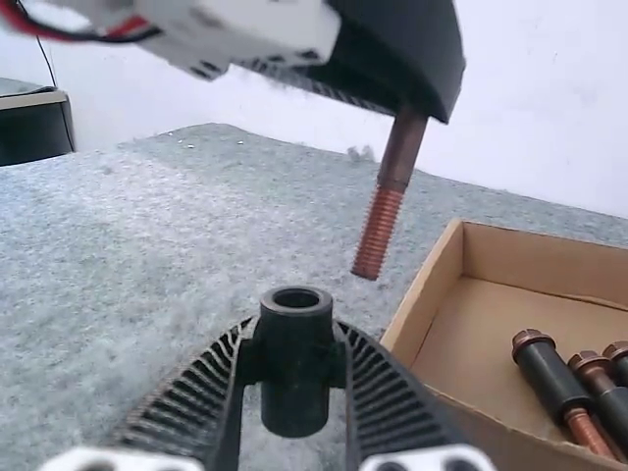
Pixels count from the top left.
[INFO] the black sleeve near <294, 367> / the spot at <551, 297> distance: 22.9 cm.
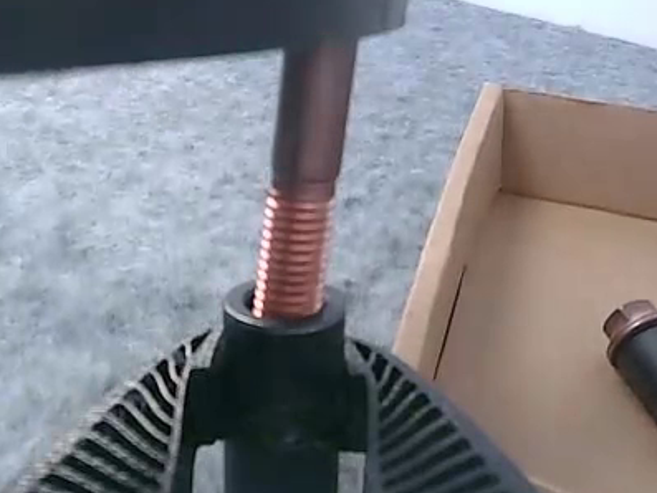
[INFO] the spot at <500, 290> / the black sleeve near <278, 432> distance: 13.6 cm.
